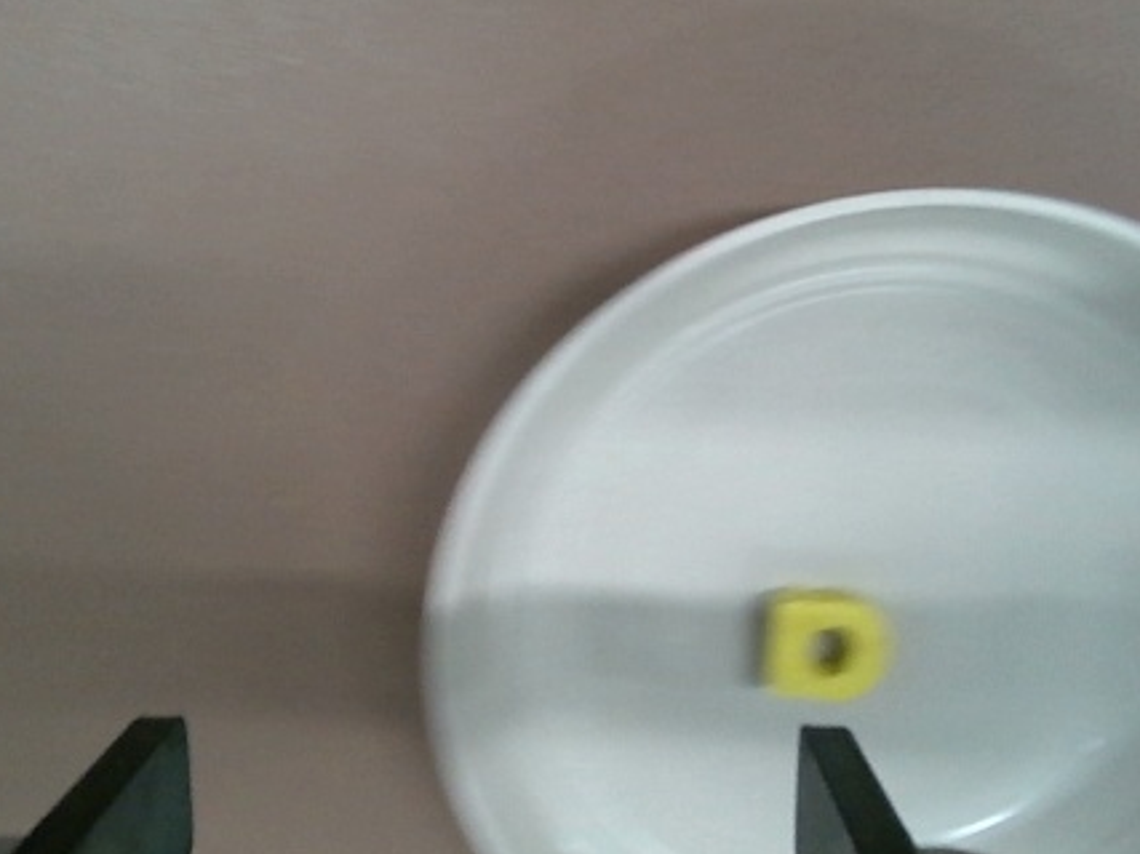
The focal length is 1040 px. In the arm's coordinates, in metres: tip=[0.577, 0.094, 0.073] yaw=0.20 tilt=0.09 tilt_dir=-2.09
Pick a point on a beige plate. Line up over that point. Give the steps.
Beige plate: at (591, 532)
Spot straight below the gripper: (535, 592)
Gap right in the image ~ 0.012 m
Gap up in the image ~ 0.012 m
Image right, in the arm's axes = (cos(yaw), sin(yaw)) = (cos(0.20), sin(0.20)) = (0.980, 0.199)
Image up, in the arm's axes = (-sin(yaw), cos(yaw)) = (-0.199, 0.980)
Move = gap right * image right + gap up * image up = 0.012 * (0.980, 0.199) + 0.012 * (-0.199, 0.980) = (0.009, 0.014) m
Goal = tip + move = (0.577, 0.094) + (0.009, 0.014) = (0.586, 0.108) m
Distance to move = sqrt(0.009**2 + 0.014**2) = 0.017 m
Lined up before the move (within 0.02 m)? 0.017 < 0.02, so yes
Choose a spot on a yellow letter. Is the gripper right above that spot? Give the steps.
Yellow letter: at (820, 647)
Spot straight below the gripper: (535, 592)
Gap right in the image ~ 0.063 m
Gap up in the image ~ -0.016 m
Image right, in the arm's axes = (cos(yaw), sin(yaw)) = (cos(0.20), sin(0.20)) = (0.980, 0.199)
Image up, in the arm's axes = (-sin(yaw), cos(yaw)) = (-0.199, 0.980)
Move = gap right * image right + gap up * image up = 0.063 * (0.980, 0.199) + (-0.016) * (-0.199, 0.980) = (0.065, -0.003) m
Goal = tip + move = (0.577, 0.094) + (0.065, -0.003) = (0.642, 0.091) m
Distance to move = sqrt(0.065**2 + (-0.003)**2) = 0.065 m
Lined up (within 0.02 m)? 0.065 >= 0.02, so no
